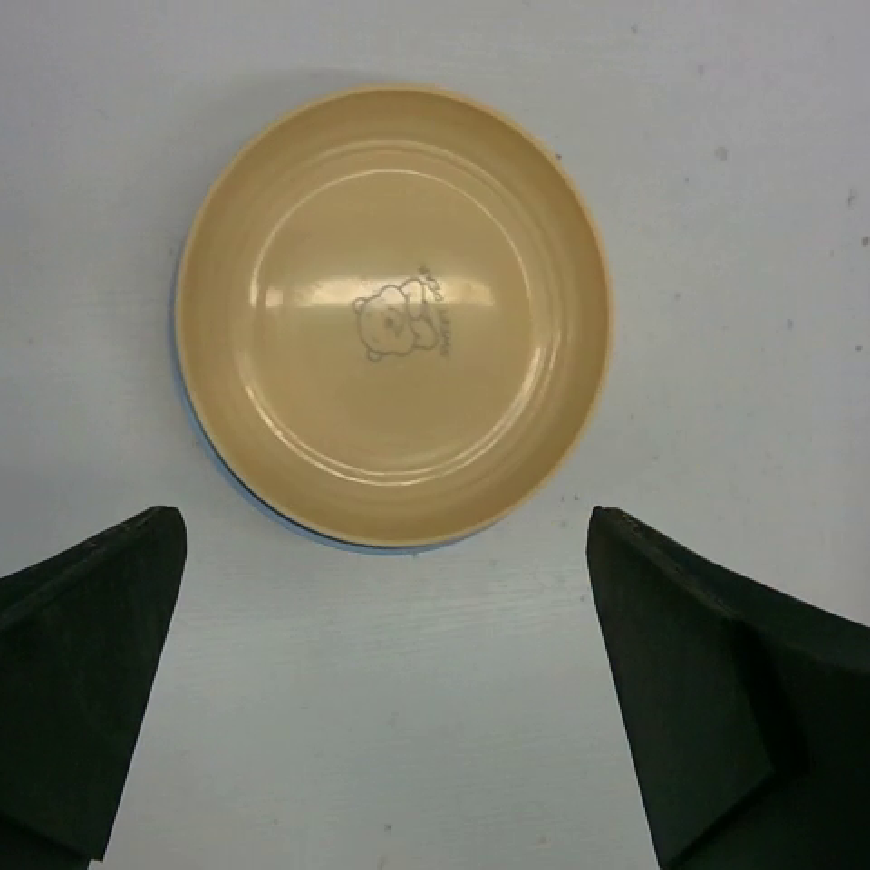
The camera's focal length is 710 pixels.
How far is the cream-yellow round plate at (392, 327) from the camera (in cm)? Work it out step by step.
Real size ≈ 20.1 cm
Edges: (392, 87), (392, 546)
Size in the image = 546 − 87 = 459 px
Distance from the camera = focal length × real size / size in the image = 710 × 20.1 / 459 = 31.1 cm
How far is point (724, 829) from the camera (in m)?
0.087
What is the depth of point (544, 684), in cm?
39.1
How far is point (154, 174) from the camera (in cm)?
32.4
